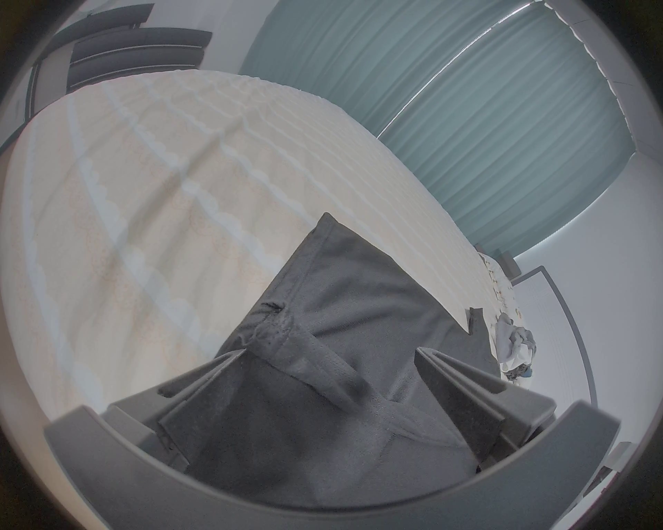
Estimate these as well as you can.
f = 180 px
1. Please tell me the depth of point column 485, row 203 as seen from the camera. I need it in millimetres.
~1250 millimetres
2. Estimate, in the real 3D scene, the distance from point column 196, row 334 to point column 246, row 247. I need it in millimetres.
~76 millimetres
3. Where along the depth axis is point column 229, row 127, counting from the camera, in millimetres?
~191 millimetres
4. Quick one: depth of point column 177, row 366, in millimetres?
~74 millimetres
